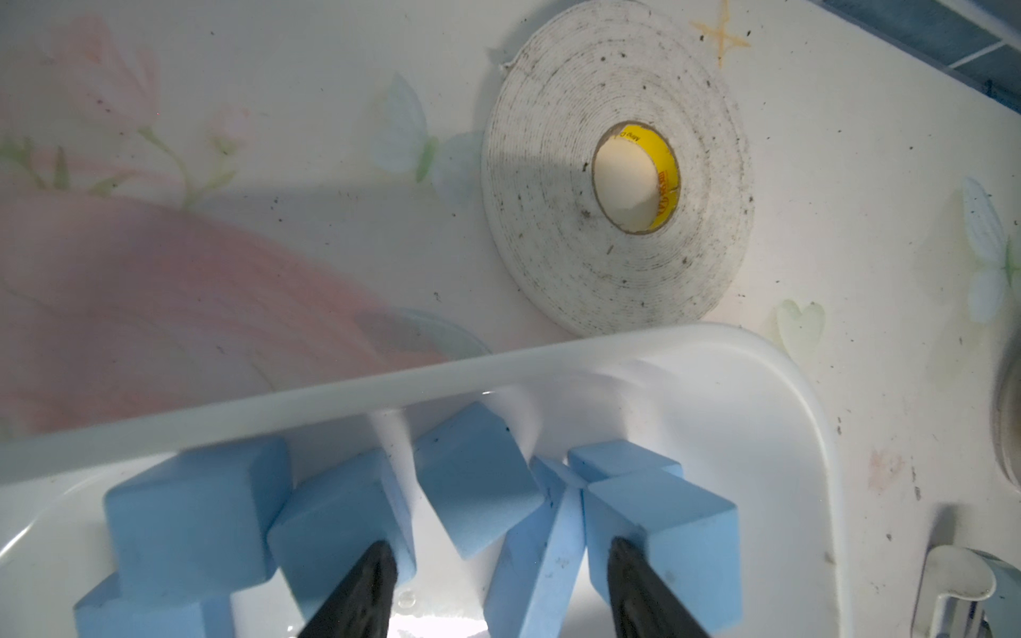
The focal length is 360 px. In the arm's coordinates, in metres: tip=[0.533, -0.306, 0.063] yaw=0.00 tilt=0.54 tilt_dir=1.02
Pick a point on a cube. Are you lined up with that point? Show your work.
Cube: at (476, 481)
Going straight down, the gripper lands at: (489, 525)
Error right in the image ~ -0.003 m
Error up in the image ~ 0.011 m
Image right, in the arm's axes = (cos(yaw), sin(yaw)) = (cos(0.00), sin(0.00)) = (1.000, 0.000)
Image up, in the arm's axes = (-sin(yaw), cos(yaw)) = (0.000, 1.000)
Move = error right * image right + error up * image up = -0.003 * (1.000, 0.000) + 0.011 * (0.000, 1.000) = (-0.003, 0.011) m
New position = tip + move = (0.533, -0.306) + (-0.003, 0.011) = (0.530, -0.295) m
Length of the move = sqrt((-0.003)**2 + 0.011**2) = 0.011 m
Lined up (within 0.02 m)? 0.011 < 0.02, so yes
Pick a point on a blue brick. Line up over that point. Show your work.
Blue brick: at (189, 517)
Going straight down, the gripper lands at: (489, 525)
Error right in the image ~ -0.075 m
Error up in the image ~ 0.010 m
Image right, in the arm's axes = (cos(yaw), sin(yaw)) = (cos(0.00), sin(0.00)) = (1.000, 0.000)
Image up, in the arm's axes = (-sin(yaw), cos(yaw)) = (0.000, 1.000)
Move = error right * image right + error up * image up = -0.075 * (1.000, 0.000) + 0.010 * (0.000, 1.000) = (-0.075, 0.010) m
New position = tip + move = (0.533, -0.306) + (-0.075, 0.010) = (0.458, -0.296) m
Length of the move = sqrt((-0.075)**2 + 0.010**2) = 0.076 m
Lined up to begin with (within 0.02 m)? 0.076 >= 0.02, so no
